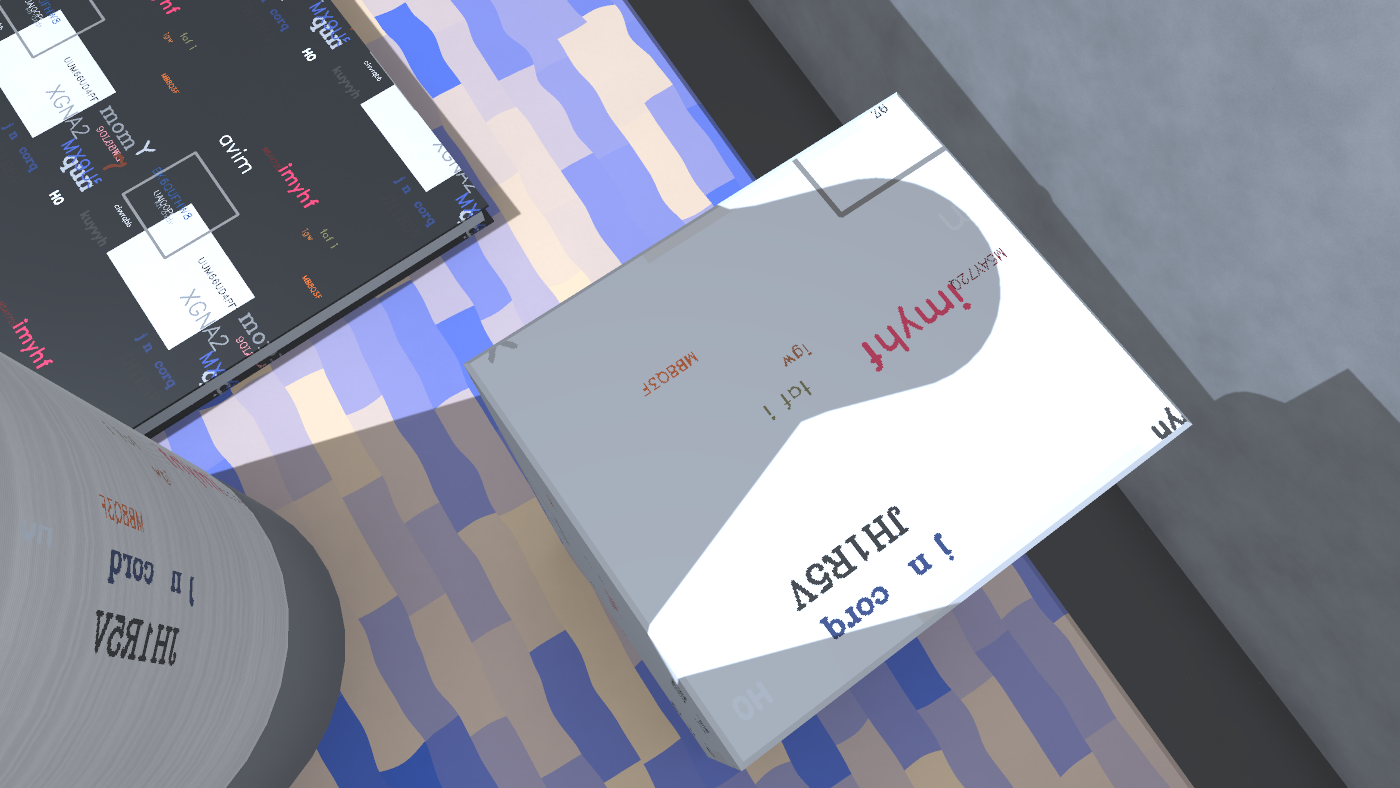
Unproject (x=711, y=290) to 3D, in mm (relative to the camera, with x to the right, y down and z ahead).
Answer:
(2, -15, 148)

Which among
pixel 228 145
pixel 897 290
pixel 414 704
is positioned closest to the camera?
pixel 897 290

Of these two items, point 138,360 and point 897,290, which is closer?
point 897,290

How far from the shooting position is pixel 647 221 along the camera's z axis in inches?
11.58

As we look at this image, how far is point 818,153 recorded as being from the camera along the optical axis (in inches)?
6.11

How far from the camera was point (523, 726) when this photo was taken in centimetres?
25.0

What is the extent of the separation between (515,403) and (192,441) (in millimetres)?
168

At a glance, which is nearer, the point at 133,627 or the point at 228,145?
the point at 133,627

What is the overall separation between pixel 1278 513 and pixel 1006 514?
27.54 inches

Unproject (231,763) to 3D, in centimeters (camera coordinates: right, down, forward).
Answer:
(-9.1, 7.2, 20.2)

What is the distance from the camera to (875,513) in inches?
5.43

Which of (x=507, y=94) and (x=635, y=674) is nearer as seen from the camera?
(x=635, y=674)

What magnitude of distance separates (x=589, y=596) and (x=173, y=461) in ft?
0.34

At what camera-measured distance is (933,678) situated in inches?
10.09

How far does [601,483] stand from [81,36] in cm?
25.5

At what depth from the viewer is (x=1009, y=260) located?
0.15 m

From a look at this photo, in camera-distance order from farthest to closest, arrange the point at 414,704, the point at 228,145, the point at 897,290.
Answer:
the point at 228,145, the point at 414,704, the point at 897,290

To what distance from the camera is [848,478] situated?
0.457 ft

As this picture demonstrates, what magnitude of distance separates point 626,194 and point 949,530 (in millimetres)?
184

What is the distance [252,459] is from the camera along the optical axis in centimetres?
26.9

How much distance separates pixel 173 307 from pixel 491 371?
170mm

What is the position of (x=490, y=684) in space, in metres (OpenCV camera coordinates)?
(-0.051, 0.071, 0.253)

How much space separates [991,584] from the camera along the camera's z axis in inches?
10.39
